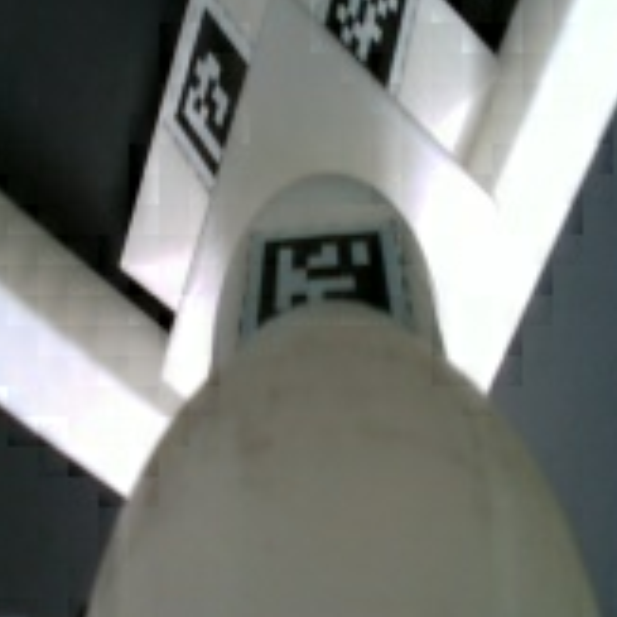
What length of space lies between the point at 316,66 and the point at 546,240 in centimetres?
8.1

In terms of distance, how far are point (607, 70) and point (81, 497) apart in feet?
0.60

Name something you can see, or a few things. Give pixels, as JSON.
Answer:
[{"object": "bulb", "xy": [312, 539]}]

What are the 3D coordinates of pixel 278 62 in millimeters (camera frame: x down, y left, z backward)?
(-28, 6, -124)

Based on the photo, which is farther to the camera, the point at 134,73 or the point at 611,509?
the point at 611,509

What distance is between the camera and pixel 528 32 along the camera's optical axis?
0.572ft

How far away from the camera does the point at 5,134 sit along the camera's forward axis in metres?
0.18

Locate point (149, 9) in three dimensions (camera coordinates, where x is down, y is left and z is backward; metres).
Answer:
(-0.050, 0.047, -0.178)

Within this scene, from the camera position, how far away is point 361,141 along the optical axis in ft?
0.42

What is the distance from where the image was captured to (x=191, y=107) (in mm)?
175

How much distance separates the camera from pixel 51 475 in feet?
0.69

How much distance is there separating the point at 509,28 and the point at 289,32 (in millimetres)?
92

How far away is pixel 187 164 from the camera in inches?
7.05

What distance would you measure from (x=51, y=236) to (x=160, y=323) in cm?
3.8

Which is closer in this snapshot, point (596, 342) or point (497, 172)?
point (497, 172)

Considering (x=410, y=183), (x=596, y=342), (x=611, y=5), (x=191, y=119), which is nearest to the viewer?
(x=410, y=183)

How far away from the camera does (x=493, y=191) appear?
0.17 m

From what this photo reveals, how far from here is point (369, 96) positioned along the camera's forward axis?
12.6cm
